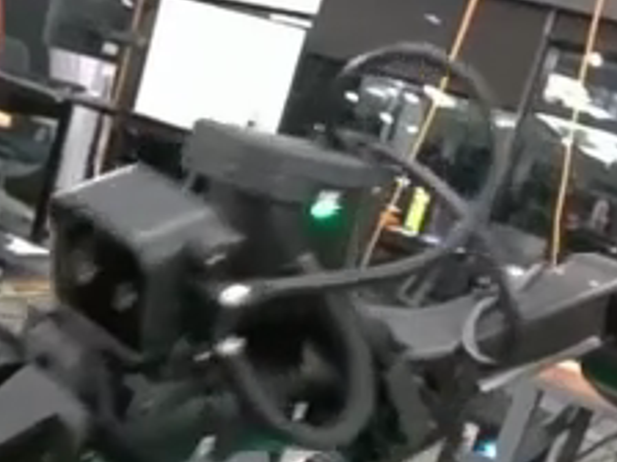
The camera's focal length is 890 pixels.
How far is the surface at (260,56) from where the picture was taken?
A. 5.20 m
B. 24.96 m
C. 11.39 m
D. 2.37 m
A
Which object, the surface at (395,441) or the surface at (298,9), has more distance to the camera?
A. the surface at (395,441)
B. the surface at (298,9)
B
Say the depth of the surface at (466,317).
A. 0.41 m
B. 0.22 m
A
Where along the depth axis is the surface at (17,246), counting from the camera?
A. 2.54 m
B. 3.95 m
B
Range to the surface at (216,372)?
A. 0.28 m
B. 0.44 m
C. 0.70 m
A
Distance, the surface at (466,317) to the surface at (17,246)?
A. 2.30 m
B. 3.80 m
B
